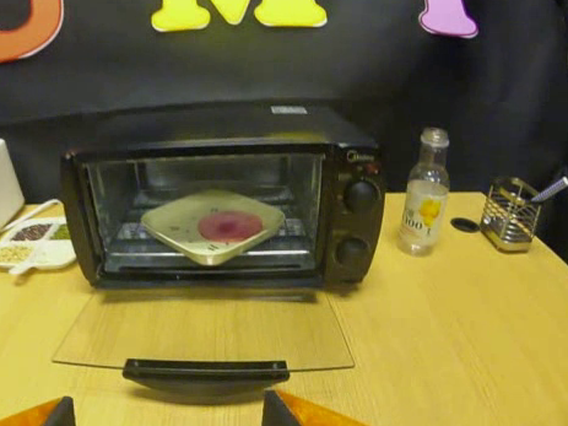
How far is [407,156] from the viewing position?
0.82m

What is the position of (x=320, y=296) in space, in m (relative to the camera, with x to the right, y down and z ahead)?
(0.046, 0.108, 0.447)

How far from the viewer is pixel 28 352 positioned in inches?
12.39

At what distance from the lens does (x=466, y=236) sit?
589 mm

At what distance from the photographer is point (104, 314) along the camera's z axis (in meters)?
0.39

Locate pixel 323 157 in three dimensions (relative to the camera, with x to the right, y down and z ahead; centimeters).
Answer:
(4.1, -6.2, 38.9)

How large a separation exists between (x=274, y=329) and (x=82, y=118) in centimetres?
58.1

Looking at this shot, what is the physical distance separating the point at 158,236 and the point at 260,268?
13.3 centimetres

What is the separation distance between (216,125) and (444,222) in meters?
0.42

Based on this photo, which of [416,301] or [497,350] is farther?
[416,301]

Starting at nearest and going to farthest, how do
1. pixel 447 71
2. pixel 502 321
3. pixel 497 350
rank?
pixel 497 350 < pixel 502 321 < pixel 447 71

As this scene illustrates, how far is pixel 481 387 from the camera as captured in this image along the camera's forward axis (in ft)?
1.01

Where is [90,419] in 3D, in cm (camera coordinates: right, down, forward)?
(-15.1, 19.9, 25.6)

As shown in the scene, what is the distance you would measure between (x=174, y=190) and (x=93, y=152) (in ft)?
0.76

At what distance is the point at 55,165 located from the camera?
68.6 centimetres

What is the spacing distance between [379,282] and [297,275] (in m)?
0.11

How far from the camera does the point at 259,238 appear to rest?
464mm

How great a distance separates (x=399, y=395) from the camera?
1.009 feet

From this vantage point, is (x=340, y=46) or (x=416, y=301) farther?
(x=340, y=46)

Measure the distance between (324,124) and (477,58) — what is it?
581 millimetres

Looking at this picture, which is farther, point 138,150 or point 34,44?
point 34,44

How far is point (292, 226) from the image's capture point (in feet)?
1.66

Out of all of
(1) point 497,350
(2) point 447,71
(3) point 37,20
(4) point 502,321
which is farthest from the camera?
(2) point 447,71
